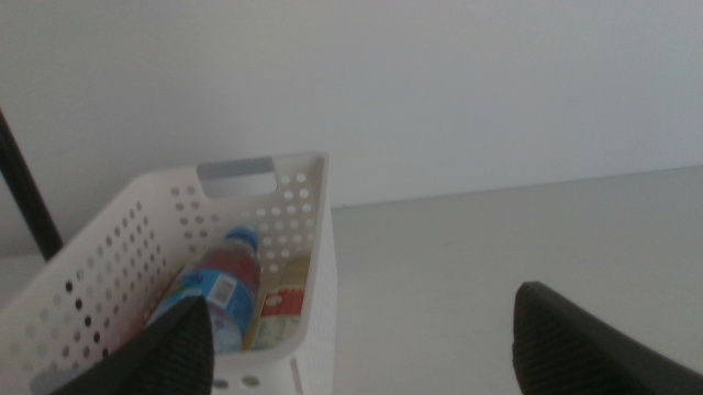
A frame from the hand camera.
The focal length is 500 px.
Say the depth of point <264, 71>.
1: 1145 millimetres
2: 591 millimetres
3: 305 millimetres
4: 2221 millimetres

2

Depth check: is the dustbin seen at <319, 219> in front of point <380, 173> from the camera's point of view?
1: No
2: Yes

2

From where this photo was taken, how far away is point <233, 372>?
1: 246 millimetres
2: 394 millimetres

1

How far does the camera sit from point <525, 214>?
1: 610 millimetres
2: 347 millimetres

1

Which is at less depth: point <292, 347> or point <422, 353>?
1: point <422, 353>
2: point <292, 347>

2

How far off is the dustbin seen at <319, 219> from point <233, 372>?
1: 220 millimetres
2: 332 millimetres
3: 501 millimetres
4: 146 millimetres

4

From point <422, 353>, how far is point <525, 214>?
1: 386 millimetres
2: 263 millimetres
3: 567 millimetres

2

Where along the depth axis is point <303, 199>, counting from the camera?
1: 220 millimetres
2: 100 millimetres
3: 483 millimetres
4: 1059 millimetres

3

